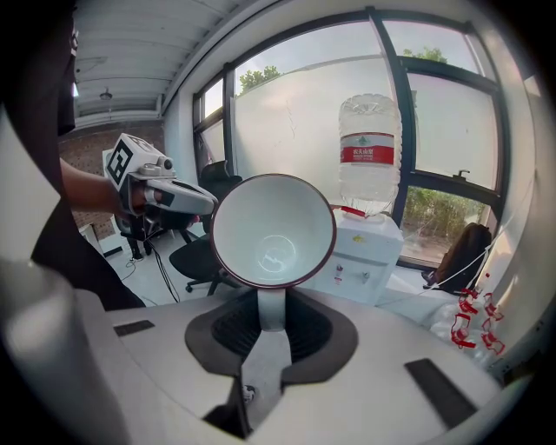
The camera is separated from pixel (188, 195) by 155 mm.
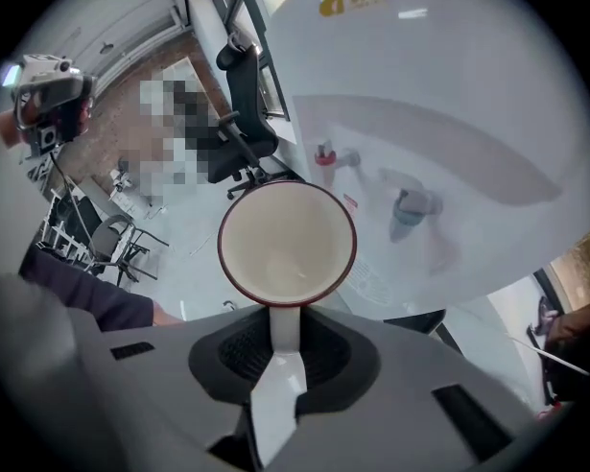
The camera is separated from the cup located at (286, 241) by 101 mm.
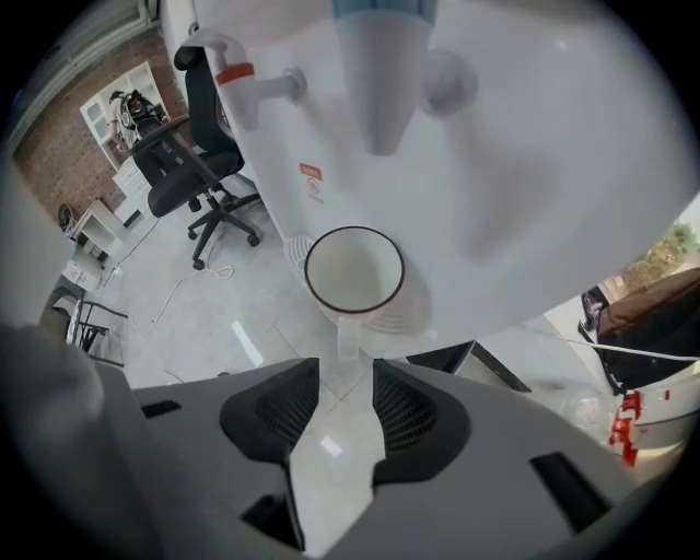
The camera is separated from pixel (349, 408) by 543 mm.
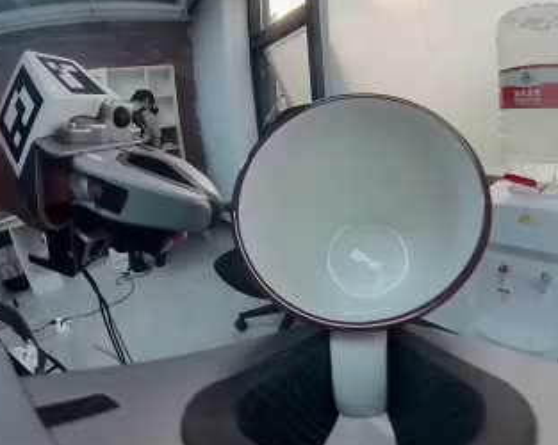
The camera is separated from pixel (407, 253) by 90 mm.
